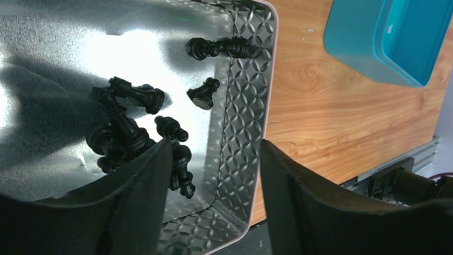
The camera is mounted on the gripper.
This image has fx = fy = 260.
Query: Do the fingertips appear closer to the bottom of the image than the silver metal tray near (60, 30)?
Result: Yes.
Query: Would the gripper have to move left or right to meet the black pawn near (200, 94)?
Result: Left!
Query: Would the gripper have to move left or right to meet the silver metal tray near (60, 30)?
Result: Left!
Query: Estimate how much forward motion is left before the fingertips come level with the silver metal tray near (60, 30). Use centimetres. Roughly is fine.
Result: 4 centimetres ahead.
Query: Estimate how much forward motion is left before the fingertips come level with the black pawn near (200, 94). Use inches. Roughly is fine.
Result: It's 2 inches.
